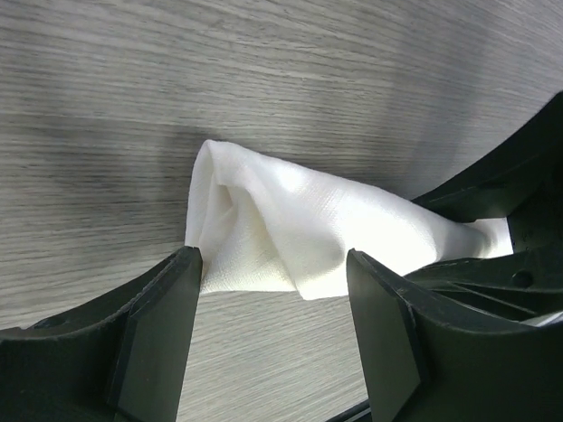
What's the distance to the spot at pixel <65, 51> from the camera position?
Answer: About 4.5 inches.
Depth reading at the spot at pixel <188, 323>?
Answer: About 5.0 inches.
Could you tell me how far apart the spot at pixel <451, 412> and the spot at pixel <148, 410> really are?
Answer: About 2.8 inches.
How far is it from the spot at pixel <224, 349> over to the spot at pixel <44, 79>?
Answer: About 6.1 inches.
